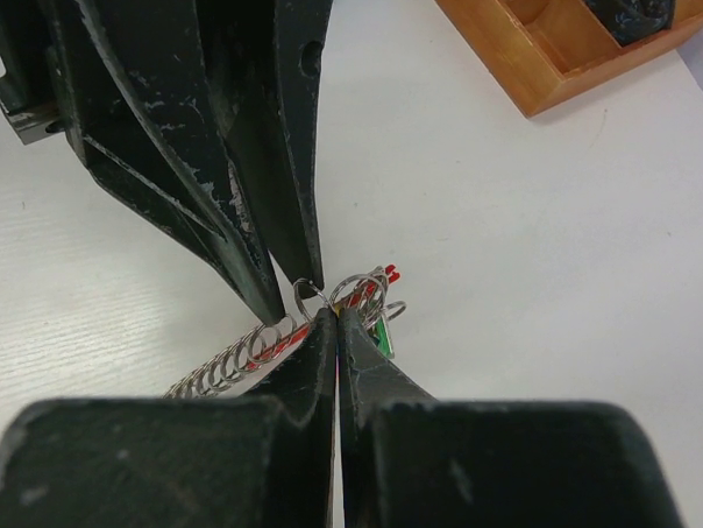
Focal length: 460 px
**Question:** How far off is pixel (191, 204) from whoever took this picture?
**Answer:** 13.0 centimetres.

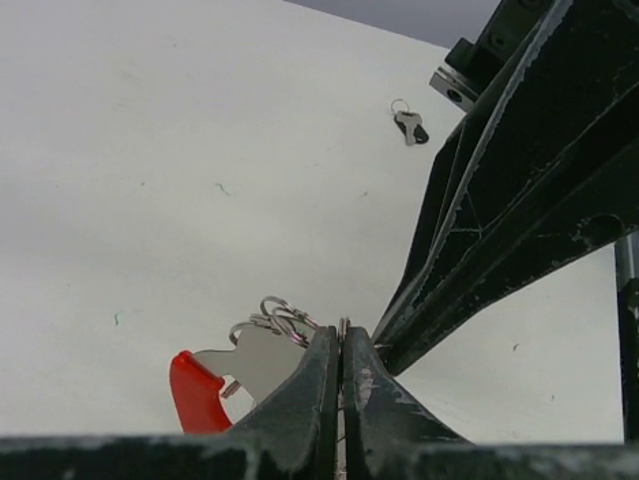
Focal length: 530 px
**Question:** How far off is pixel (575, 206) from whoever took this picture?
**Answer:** 11.7 centimetres.

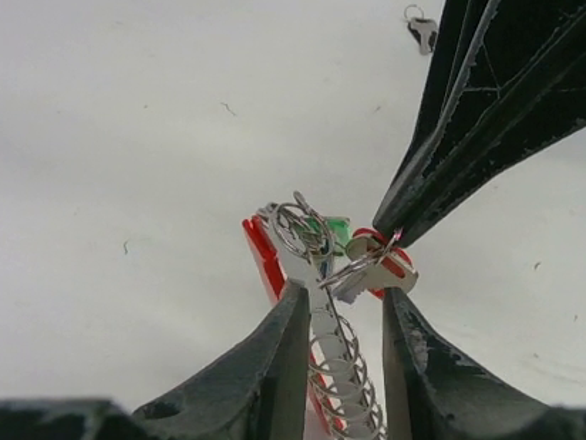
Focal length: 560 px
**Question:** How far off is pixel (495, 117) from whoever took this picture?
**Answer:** 12.1 centimetres.

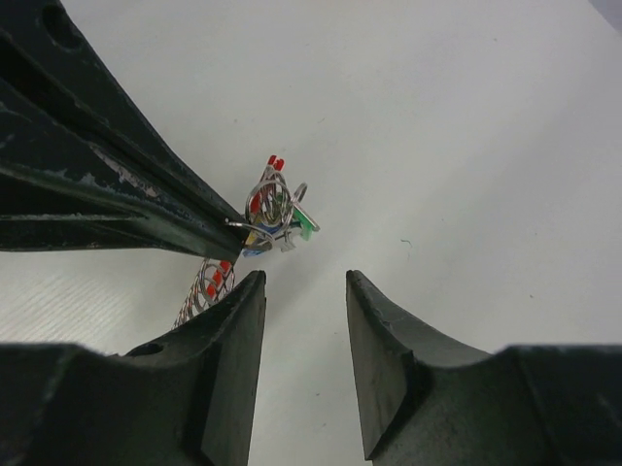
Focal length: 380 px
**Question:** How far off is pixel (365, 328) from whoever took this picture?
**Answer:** 9.9 centimetres.

